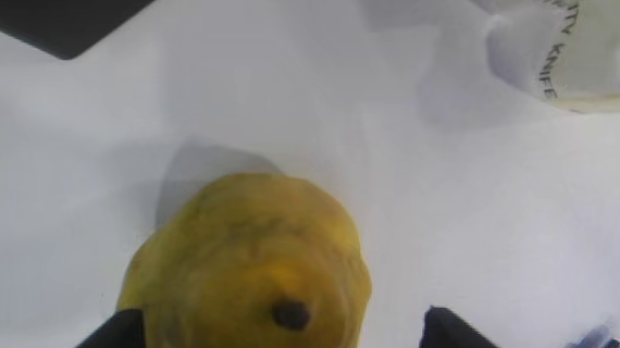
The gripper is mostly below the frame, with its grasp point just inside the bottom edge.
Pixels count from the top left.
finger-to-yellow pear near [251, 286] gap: 2.9 cm
